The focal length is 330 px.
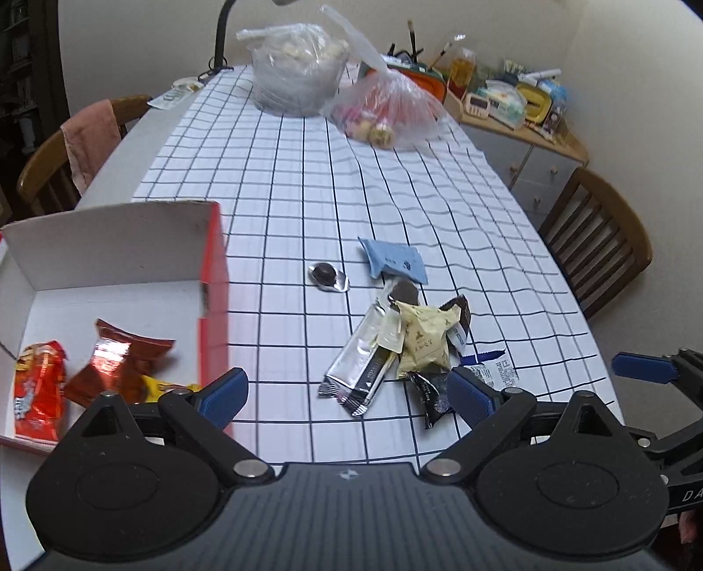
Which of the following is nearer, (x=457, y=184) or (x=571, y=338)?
(x=571, y=338)

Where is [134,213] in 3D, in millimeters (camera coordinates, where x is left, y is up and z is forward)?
(198, 73, 251)

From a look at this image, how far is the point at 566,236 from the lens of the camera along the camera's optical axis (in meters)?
1.01

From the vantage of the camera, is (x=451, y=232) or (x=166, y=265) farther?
(x=451, y=232)

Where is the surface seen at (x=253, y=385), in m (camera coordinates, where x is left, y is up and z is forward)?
(0.087, -0.086, 0.283)

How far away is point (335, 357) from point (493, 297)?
229 millimetres

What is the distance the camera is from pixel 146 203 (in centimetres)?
24.8

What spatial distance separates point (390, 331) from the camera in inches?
12.20

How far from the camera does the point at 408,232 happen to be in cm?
44.9

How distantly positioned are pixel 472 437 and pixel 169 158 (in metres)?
0.58

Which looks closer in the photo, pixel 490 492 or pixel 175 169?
pixel 490 492

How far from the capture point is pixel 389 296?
0.35 m

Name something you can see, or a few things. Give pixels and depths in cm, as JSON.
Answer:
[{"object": "box", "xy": [132, 246], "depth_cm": 27.8}, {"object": "table", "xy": [308, 176], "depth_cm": 49.2}]

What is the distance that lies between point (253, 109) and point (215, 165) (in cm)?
25.3

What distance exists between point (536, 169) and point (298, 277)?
3.129 ft

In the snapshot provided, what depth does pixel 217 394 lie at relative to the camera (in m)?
0.11

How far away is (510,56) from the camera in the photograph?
856mm

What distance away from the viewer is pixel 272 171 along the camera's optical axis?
1.601ft
